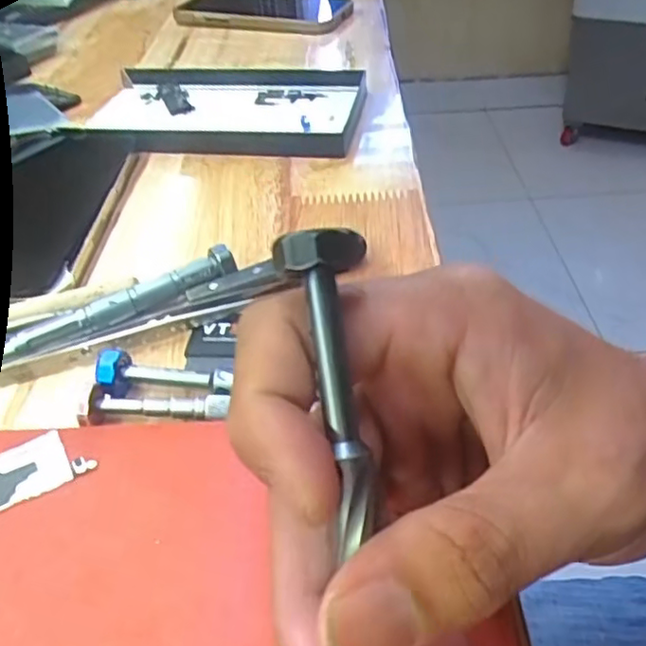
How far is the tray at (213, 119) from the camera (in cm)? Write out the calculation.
Endpoints: (60, 129), (354, 136)
True size ≈ 19.5 cm
Size in pixels = √((354 − 60)² + (136 − 129)²) = 294 px
Focal length ≈ 650 px
Distance from the camera = focal length × true size ÷ size in pixels = 650 × 19.5 ÷ 294 = 43.1 cm
